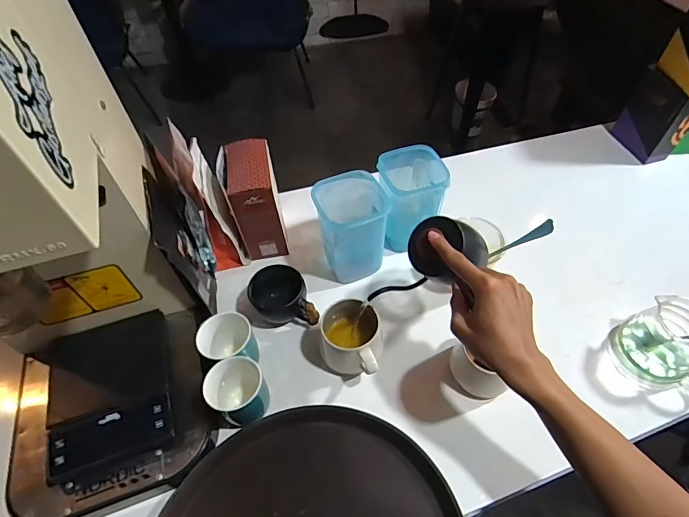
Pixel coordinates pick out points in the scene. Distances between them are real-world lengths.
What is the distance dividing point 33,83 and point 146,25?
8.268 ft

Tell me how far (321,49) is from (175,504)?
226.4 centimetres

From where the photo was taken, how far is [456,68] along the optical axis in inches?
87.20

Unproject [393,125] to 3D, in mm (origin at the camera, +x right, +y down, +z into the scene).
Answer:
(292, -774, 2355)

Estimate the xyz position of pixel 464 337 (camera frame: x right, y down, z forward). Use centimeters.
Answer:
(12.1, 8.0, 39.8)

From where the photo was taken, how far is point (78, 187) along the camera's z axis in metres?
0.33

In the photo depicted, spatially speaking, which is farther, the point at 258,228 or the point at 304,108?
the point at 304,108

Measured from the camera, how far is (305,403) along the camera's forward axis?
0.55 m

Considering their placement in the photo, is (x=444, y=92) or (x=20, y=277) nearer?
(x=20, y=277)

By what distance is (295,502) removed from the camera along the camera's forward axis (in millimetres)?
491

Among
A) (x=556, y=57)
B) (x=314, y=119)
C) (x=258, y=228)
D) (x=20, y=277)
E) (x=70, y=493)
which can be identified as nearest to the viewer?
(x=20, y=277)

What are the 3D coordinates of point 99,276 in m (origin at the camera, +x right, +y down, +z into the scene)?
(-0.288, 0.022, 0.518)

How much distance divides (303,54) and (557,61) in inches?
51.22

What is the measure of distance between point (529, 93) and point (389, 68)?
0.80 m

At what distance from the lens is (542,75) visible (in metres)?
1.79

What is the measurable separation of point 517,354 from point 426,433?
21.9 centimetres

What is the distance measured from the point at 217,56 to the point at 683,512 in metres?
2.49

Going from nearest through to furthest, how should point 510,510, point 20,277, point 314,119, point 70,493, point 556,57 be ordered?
point 20,277 → point 70,493 → point 510,510 → point 556,57 → point 314,119

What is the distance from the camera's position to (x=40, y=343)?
0.57 m

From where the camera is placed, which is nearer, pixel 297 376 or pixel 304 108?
pixel 297 376

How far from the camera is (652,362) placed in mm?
546

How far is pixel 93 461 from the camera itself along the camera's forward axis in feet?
1.60

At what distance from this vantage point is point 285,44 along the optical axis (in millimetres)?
2178
